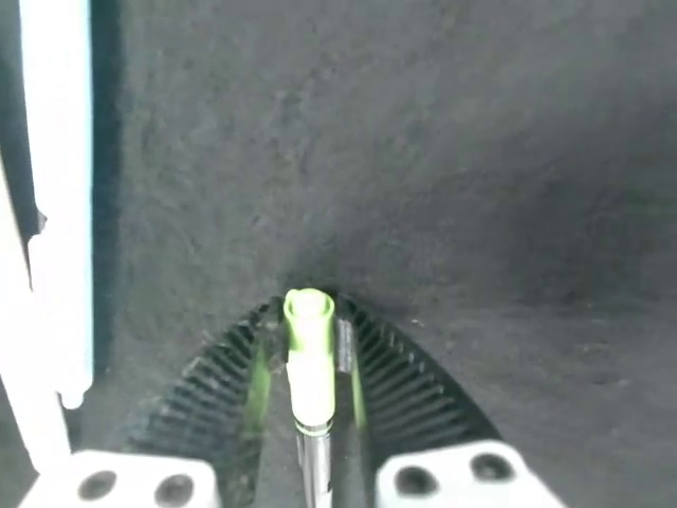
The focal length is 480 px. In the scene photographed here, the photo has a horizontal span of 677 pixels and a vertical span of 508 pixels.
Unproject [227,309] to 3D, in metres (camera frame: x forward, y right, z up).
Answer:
(0.132, -0.033, -0.015)

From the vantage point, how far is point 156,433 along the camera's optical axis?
0.09m

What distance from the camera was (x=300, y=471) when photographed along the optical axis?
16.5 cm

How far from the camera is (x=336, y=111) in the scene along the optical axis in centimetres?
10.2

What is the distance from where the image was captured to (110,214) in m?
0.12

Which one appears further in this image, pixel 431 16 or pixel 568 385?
pixel 568 385

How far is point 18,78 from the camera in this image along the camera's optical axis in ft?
0.34

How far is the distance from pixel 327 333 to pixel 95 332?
0.233 ft

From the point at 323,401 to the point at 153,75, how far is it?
9.1cm

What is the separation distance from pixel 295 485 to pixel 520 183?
0.426ft

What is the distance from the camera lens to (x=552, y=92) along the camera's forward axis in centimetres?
9.6

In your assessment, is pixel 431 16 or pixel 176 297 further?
pixel 176 297

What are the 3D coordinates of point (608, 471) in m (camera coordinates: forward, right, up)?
(0.153, 0.084, -0.070)

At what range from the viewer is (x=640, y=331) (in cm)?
12.5

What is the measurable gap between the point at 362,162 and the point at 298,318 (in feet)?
0.14

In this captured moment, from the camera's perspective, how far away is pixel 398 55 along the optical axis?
95 mm

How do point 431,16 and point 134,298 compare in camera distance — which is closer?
point 431,16

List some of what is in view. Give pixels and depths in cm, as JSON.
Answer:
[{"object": "green pen", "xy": [309, 361], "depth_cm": 12.4}]
